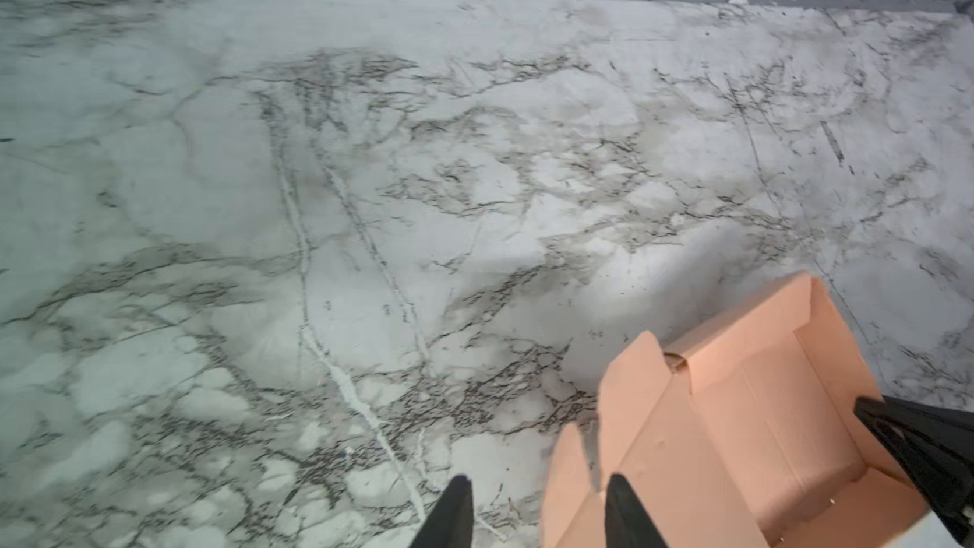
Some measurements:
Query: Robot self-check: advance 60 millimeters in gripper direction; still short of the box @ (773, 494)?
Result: yes
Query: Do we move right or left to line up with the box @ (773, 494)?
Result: right
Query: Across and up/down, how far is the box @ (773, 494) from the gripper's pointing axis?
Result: right: 168 millimeters; down: 164 millimeters
